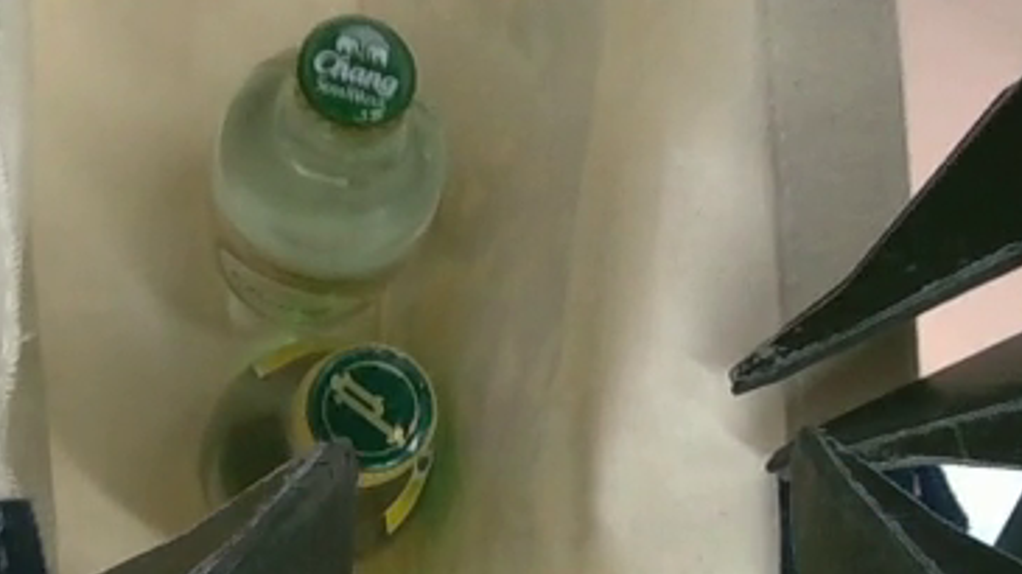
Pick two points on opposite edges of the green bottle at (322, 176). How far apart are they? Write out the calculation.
True span ≈ 6.1 cm
Edge pixels: (214, 176), (443, 176)
Span in the image = 443 - 214 = 229 px
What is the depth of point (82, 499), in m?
0.366
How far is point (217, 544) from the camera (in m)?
0.103
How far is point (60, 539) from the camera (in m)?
0.362
